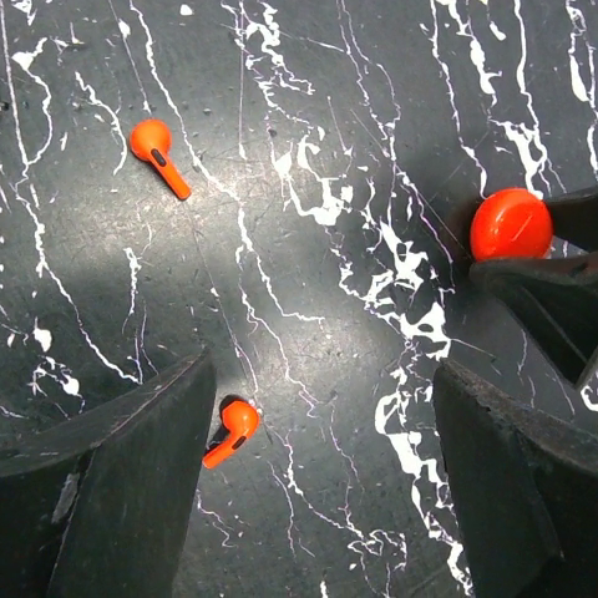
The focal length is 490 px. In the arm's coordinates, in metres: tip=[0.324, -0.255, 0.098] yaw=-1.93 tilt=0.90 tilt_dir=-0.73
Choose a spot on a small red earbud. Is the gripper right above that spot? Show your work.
Small red earbud: pixel (238, 414)
Where the gripper would land: (250, 334)
Gap right in the picture ≈ -0.009 m
Gap up in the picture ≈ -0.034 m
Picture right, in the arm's axes = (cos(yaw), sin(yaw)) = (cos(-1.93), sin(-1.93)) = (-0.352, -0.936)
Picture up, in the arm's axes = (-sin(yaw), cos(yaw)) = (0.936, -0.352)
Move = gap right * picture right + gap up * picture up = -0.009 * (-0.352, -0.936) + (-0.034) * (0.936, -0.352) = (-0.029, 0.020) m
Target = tip + move = (0.324, -0.255) + (-0.029, 0.020) = (0.295, -0.235) m
Length of the move = sqrt((-0.029)^2 + 0.020^2) = 0.035 m
Lined up (within 0.02 m)? 0.035 >= 0.02, so no
